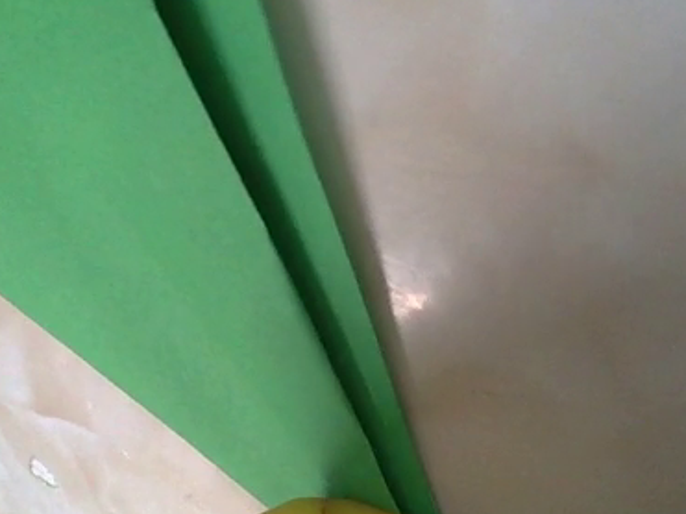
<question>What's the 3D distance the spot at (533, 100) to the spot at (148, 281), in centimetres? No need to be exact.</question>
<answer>6 cm</answer>
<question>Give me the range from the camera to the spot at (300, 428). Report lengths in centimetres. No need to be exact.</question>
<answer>9 cm</answer>
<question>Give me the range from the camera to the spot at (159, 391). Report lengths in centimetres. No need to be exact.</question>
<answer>10 cm</answer>
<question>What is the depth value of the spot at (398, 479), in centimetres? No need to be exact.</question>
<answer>8 cm</answer>
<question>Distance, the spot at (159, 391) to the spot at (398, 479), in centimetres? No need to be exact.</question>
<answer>4 cm</answer>
